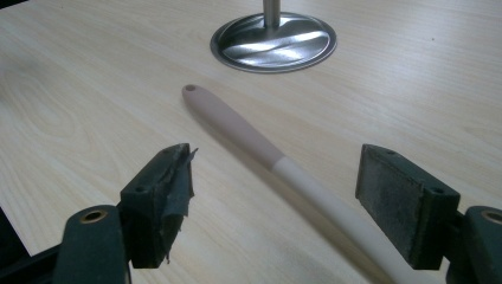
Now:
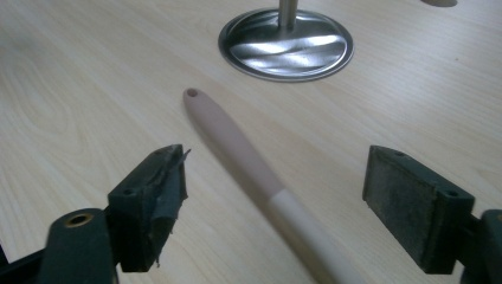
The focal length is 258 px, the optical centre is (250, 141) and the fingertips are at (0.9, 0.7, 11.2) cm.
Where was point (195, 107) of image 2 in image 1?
[194, 99]
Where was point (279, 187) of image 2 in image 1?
[280, 156]
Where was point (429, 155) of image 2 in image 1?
[418, 120]
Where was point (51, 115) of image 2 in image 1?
[58, 122]
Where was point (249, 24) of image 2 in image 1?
[237, 28]
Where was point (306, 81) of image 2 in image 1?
[295, 70]
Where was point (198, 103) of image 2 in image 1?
[196, 96]
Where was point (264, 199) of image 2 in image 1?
[268, 168]
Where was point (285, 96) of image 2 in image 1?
[277, 84]
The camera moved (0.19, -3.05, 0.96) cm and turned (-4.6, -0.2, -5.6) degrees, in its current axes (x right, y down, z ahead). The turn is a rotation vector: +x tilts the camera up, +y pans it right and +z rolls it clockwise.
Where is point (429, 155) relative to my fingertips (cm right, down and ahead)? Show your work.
Match in image 1: (418, 120)
Lens distortion: small
Without the rotation = (418, 120) rotated by (4.6, 0.2, 5.6) degrees = (423, 116)
Parallax in y = 116 - 155 = -39 px
Pixels from centre = 116 - 141 = -25 px
Depth = (focal length * move down - pixels from centre * move ahead) / parallax = (258 * (-3.05) - (-25) * 0.96) / (-39) = (-786.9 - (-24)) / (-39) = -762.9 / (-39) = 19.6 cm
Right of the camera = (x - centre x) * depth / focal length = (429 - 250) * 19.6 / 258 = 13.6 cm
Down from the camera = (y - centre y) * depth / focal length = (155 - 141) * 19.6 / 258 = 1.1 cm
From the fingertips = (right, down, depth) - fingertips = (13.6, 1.1, 19.6) - (0.9, 0.7, 11.2) = (12.7, 0.4, 8.4) cm
Between the fingers? no
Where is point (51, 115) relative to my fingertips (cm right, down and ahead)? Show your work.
Match in image 1: (58, 122)
Lens distortion: small
Without the rotation = (58, 122) rotated by (4.6, 0.2, 5.6) degrees = (61, 82)
Parallax in y = 82 - 115 = -33 px
Pixels from centre = 82 - 141 = -59 px
Depth = (focal length * move down - pixels from centre * move ahead) / parallax = (258 * (-3.05) - (-59) * 0.96) / (-33) = (-786.9 - (-56.64)) / (-33) = -730.26 / (-33) = 22.1 cm
Right of the camera ~ -17.2 cm
Down from the camera ~ -2.3 cm
From the fingertips = (right, down, depth) - fingertips = (-17.2, -2.3, 22.1) - (0.9, 0.7, 11.2) = (-18.1, -3.0, 10.9) cm
Between the fingers? no
